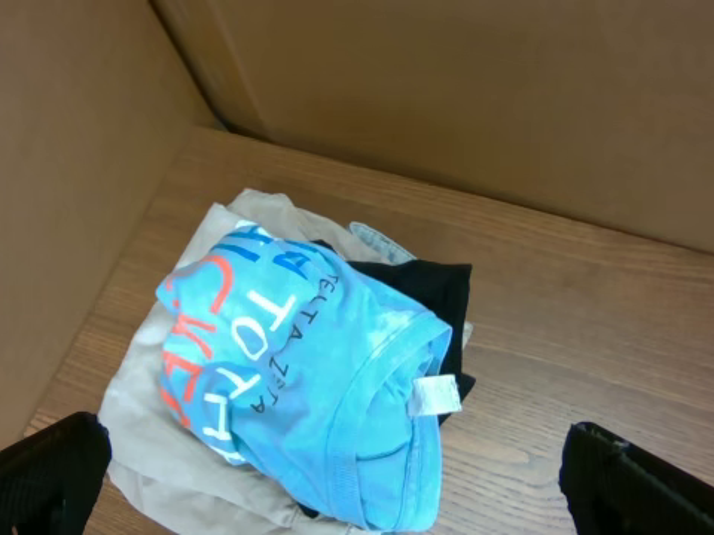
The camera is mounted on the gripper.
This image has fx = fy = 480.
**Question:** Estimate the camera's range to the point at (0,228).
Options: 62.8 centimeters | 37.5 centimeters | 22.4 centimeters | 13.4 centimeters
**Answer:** 37.5 centimeters

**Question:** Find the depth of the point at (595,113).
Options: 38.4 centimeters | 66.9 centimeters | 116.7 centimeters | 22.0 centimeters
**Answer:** 38.4 centimeters

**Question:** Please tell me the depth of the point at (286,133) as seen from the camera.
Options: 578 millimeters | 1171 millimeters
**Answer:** 578 millimeters

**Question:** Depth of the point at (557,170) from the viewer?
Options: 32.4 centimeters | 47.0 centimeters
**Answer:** 47.0 centimeters

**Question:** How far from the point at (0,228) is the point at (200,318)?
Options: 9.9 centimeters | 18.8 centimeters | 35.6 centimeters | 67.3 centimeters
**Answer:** 18.8 centimeters

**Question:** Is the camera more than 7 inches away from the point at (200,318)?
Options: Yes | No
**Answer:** Yes

